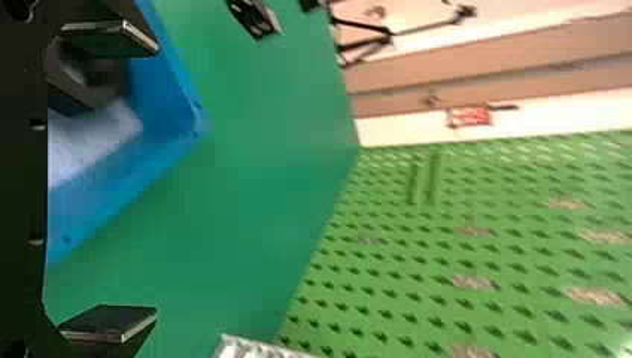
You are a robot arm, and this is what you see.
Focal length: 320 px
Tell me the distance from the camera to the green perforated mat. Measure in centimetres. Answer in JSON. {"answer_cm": 70}
